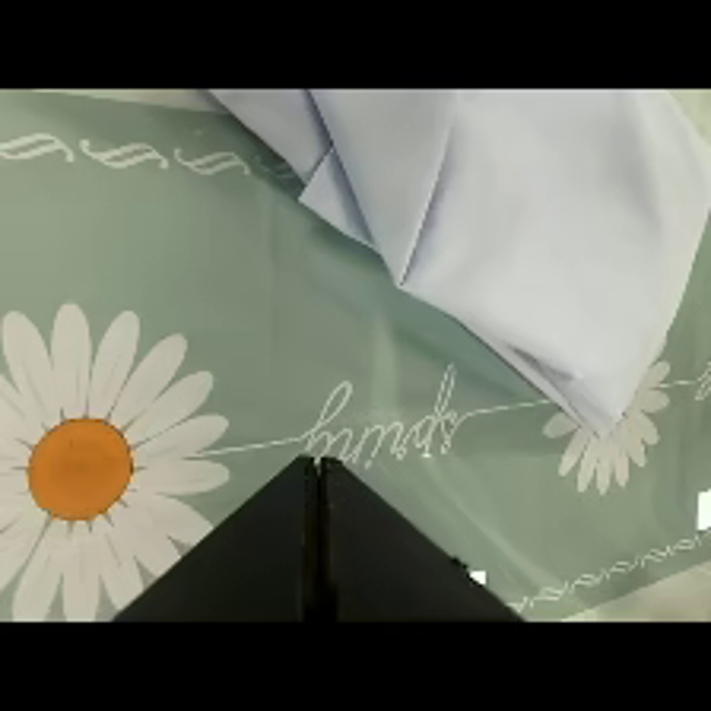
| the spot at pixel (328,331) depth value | 33.2 cm |
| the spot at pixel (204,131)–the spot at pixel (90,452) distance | 12.8 cm |
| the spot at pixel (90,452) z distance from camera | 27.7 cm |
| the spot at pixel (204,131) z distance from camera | 29.1 cm |
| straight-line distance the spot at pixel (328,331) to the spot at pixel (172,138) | 10.3 cm |
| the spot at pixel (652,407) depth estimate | 47.5 cm |
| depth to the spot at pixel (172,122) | 28.3 cm |
